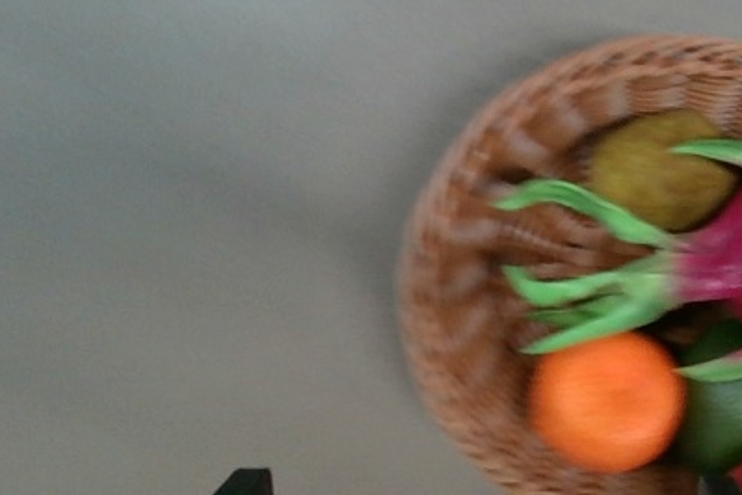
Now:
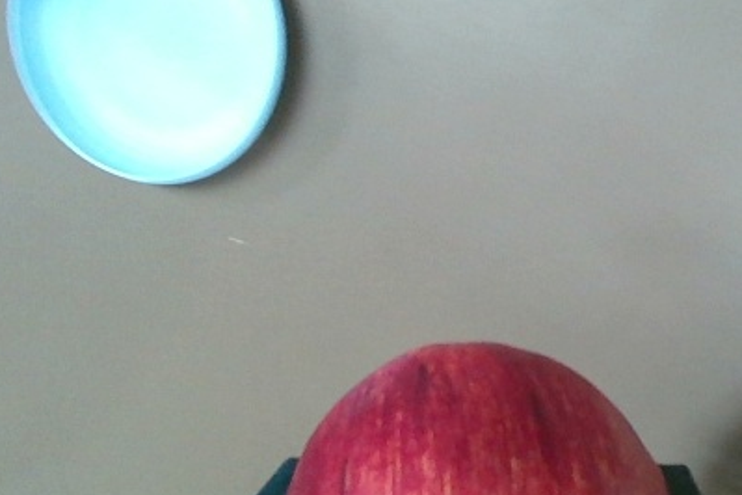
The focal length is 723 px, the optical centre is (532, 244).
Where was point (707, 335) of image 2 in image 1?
[319, 65]
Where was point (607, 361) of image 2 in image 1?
[210, 134]
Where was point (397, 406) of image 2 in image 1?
moved
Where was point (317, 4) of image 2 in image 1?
out of view
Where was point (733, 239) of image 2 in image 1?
out of view
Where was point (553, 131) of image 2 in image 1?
out of view
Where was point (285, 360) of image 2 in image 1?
out of view
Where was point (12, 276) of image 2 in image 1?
out of view
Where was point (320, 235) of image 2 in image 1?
out of view
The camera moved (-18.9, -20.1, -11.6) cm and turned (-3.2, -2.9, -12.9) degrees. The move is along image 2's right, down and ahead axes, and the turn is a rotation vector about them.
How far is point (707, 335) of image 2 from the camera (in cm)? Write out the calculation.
Same point in image 1: (319, 65)
Lens distortion: small
With the camera's turn undone = (319, 65) rotated by (3.2, 2.9, 12.9) degrees = (404, -15)
Parallax in y = -15 - 335 = -350 px
Pixels from centre = -15 - 244 = -259 px
Depth = (focal length × move down - pixels from centre × move ahead) / parallax = (723 × (-20.1) - (-259) × (-11.6)) / (-350) = (-14532.3 - 3004.4) / (-350) = -17536.7 / (-350) = 50.1 cm
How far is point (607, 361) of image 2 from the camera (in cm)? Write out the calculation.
Same point in image 1: (210, 134)
Lens distortion: small
With the camera's turn undone = (210, 134) rotated by (3.2, 2.9, 12.9) degrees = (286, 30)
Parallax in y = 30 - 361 = -331 px
Pixels from centre = 30 - 244 = -214 px
Depth = (focal length × move down - pixels from centre × move ahead) / parallax = (723 × (-20.1) - (-214) × (-11.6)) / (-331) = (-14532.3 - 2482.4) / (-331) = -17014.7 / (-331) = 51.4 cm
